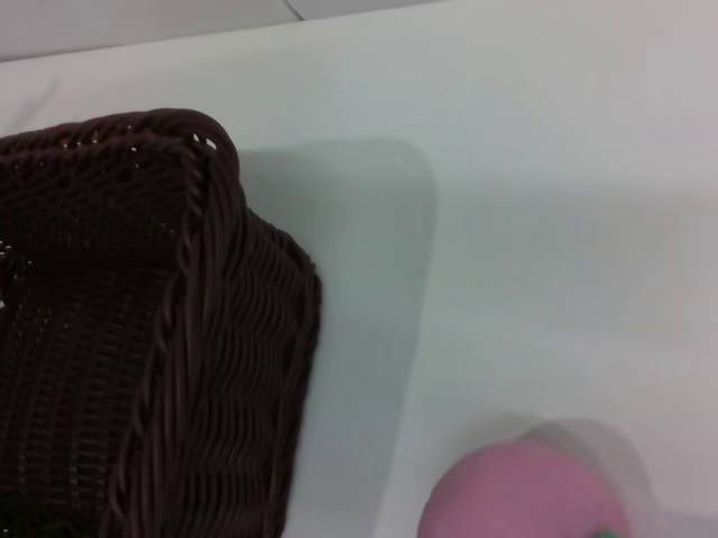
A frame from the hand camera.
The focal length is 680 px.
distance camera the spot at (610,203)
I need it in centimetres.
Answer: 30 centimetres
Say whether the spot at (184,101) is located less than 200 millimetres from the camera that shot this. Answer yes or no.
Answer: no
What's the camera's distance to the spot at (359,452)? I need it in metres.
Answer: 0.32 metres
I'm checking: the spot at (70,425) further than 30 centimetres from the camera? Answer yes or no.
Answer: yes
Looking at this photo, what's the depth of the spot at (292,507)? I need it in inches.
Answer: 13 inches
